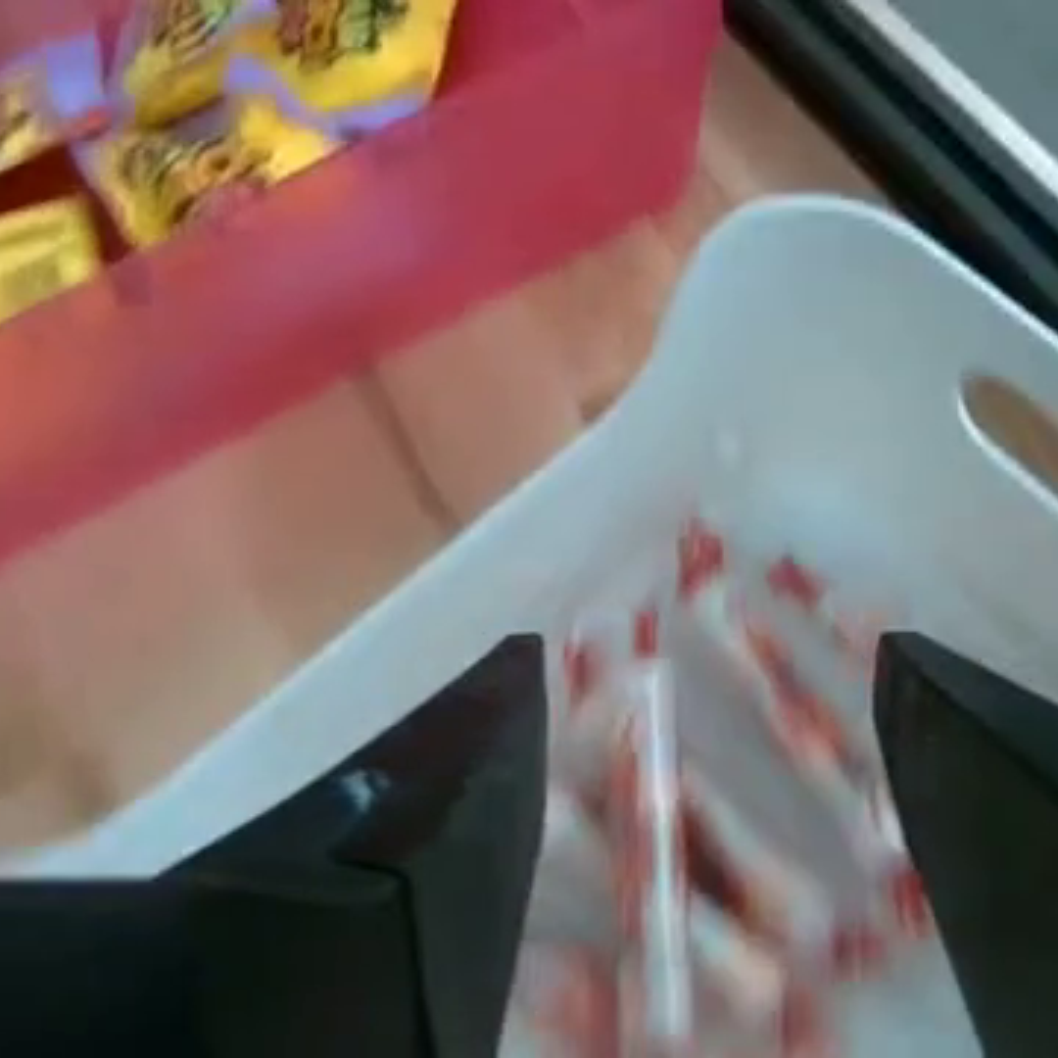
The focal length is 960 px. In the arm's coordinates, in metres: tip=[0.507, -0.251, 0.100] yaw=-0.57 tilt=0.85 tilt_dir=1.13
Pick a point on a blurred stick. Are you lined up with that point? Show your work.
Blurred stick: pixel (656, 809)
Where the gripper would land if lowered straight down: (761, 821)
Gap right in the picture: about -0.020 m
Gap up in the picture: about 0.003 m
Picture right, in the arm's axes = (cos(yaw), sin(yaw)) = (cos(-0.57), sin(-0.57)) = (0.842, -0.540)
Picture up, in the arm's axes = (-sin(yaw), cos(yaw)) = (0.540, 0.842)
Move = gap right * picture right + gap up * picture up = -0.020 * (0.842, -0.540) + 0.003 * (0.540, 0.842) = (-0.015, 0.013) m
Target = tip + move = (0.507, -0.251) + (-0.015, 0.013) = (0.492, -0.238) m
Distance to move = sqrt((-0.015)^2 + 0.013^2) = 0.01985 m
Lined up (within 0.02 m)? 0.01985 < 0.02, so yes
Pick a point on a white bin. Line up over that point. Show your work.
White bin: pixel (947, 559)
Where the gripper would land if lowered straight down: (761, 821)
Gap right in the picture: about 0.040 m
Gap up in the picture: about 0.049 m
Picture right, in the arm's axes = (cos(yaw), sin(yaw)) = (cos(-0.57), sin(-0.57)) = (0.842, -0.540)
Picture up, in the arm's axes = (-sin(yaw), cos(yaw)) = (0.540, 0.842)
Move = gap right * picture right + gap up * picture up = 0.040 * (0.842, -0.540) + 0.049 * (0.540, 0.842) = (0.060, 0.020) m
Target = tip + move = (0.507, -0.251) + (0.060, 0.020) = (0.567, -0.231) m
Distance to move = sqrt(0.060^2 + 0.020^2) = 0.063 m
Lined up before moving (within 0.02 m)? 0.063 >= 0.02, so no
